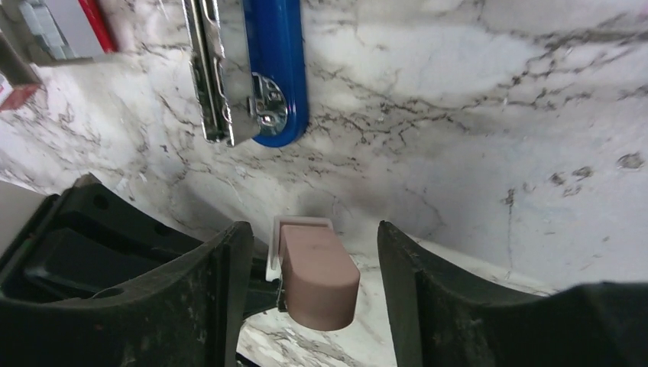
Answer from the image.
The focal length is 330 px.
Give me the range from the camera to point x=377, y=69. (Unit: mm) Leave out the unit.
123
Please tell me the depth of point x=345, y=263 as seen from the camera. (Unit: mm) Leave out the unit.
126
Of point x=406, y=55 and point x=287, y=122, which one is farther from the camera?
point x=287, y=122
